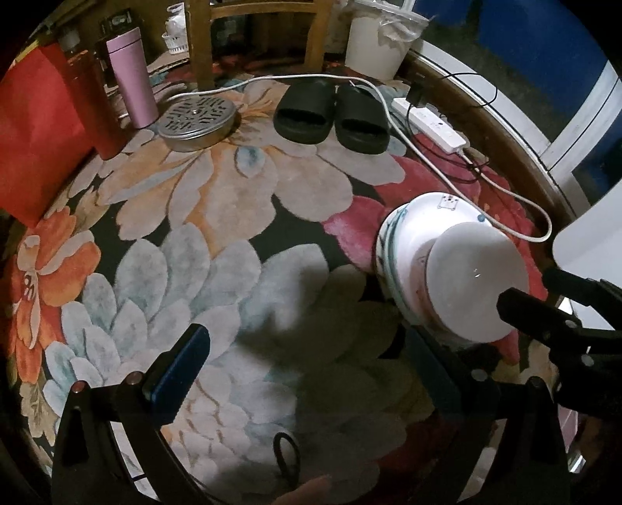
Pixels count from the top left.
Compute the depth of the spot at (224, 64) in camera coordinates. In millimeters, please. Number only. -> 480
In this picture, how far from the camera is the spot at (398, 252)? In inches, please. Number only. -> 9.4
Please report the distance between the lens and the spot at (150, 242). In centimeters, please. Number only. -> 25.5
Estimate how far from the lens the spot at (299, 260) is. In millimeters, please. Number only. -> 272
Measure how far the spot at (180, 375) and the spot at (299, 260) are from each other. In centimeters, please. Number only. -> 20.4
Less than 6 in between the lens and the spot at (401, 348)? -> no
